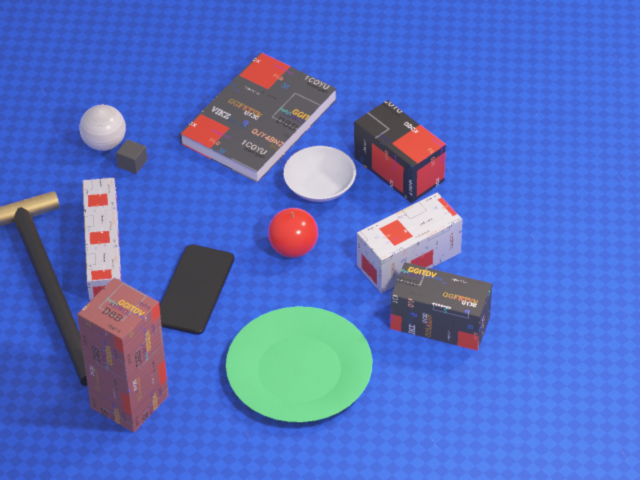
Of point (x=326, y=29) and the box near (x=123, y=354), the camera is farther from point (x=326, y=29).
The estimated depth of the phone near (x=195, y=288) from the camera is 3.08 m.
Point (x=140, y=461) lies at roughly 2.89 m from the camera.
Seen from the camera, point (x=284, y=74) lies at a depth of 3.33 m.
The camera is separated from point (x=623, y=232) by 3.14 m.
The distance separating the box near (x=123, y=354) and the phone near (x=195, y=288) is roughly 0.30 m.
